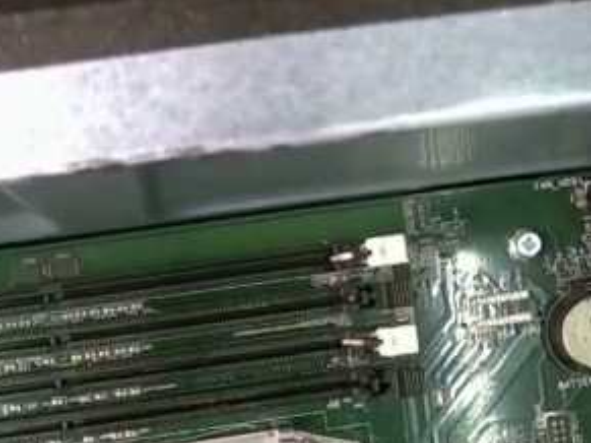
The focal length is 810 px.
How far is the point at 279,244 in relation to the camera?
0.650 ft

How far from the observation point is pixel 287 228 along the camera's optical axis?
19.9 cm

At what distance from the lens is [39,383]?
18.6 cm

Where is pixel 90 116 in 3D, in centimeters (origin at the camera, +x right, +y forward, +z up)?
(-1.2, 4.8, 0.6)

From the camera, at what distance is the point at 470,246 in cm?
20.7

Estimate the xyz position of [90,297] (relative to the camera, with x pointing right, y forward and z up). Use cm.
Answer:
(-5.0, 19.0, -1.8)

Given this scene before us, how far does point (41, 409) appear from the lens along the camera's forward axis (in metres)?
0.19

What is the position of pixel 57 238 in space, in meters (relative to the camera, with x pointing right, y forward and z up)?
(-0.058, 0.191, -0.004)

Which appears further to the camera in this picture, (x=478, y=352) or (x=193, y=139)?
(x=478, y=352)

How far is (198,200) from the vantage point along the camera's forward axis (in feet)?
0.55

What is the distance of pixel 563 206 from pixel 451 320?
1.60 inches

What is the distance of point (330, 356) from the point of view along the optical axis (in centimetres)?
19.7

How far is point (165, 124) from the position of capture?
0.160 feet

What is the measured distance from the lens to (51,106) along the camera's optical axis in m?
0.05

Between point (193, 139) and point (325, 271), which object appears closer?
point (193, 139)

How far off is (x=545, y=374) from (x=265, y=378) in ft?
0.23

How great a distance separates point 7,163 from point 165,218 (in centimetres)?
13.6

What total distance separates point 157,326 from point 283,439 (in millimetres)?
42

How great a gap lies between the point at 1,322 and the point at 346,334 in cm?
8.4

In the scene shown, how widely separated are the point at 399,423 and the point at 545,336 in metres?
0.04
